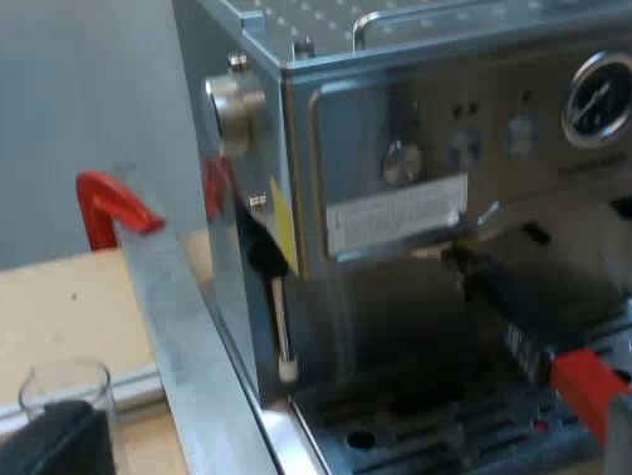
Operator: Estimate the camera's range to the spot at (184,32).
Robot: 18.7 in.
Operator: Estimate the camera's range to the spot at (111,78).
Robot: 35.0 in.
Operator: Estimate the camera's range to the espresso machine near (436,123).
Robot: 12.6 in.
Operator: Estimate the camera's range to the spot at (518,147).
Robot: 13.4 in.
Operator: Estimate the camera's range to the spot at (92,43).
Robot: 34.2 in.
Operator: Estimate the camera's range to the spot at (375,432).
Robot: 19.0 in.
